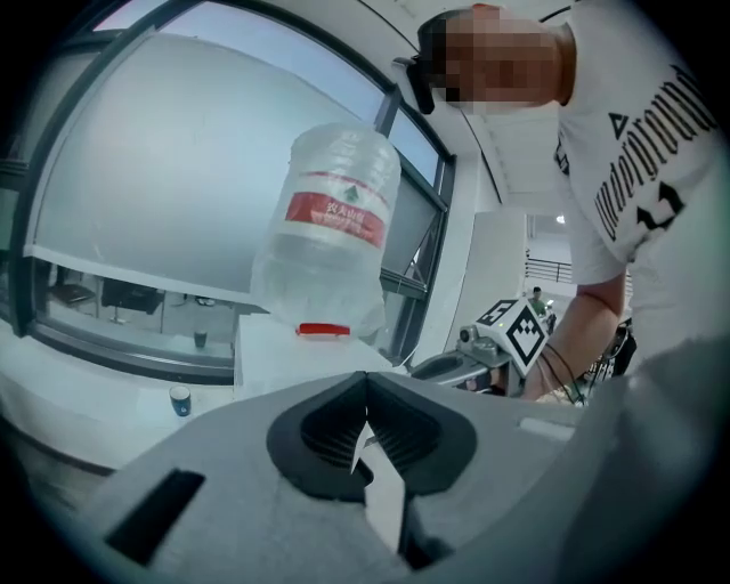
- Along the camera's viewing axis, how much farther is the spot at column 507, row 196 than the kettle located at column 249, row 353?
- kettle not found
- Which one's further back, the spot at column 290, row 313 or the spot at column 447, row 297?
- the spot at column 447, row 297
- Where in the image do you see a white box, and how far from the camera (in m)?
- column 285, row 358, 0.25 m
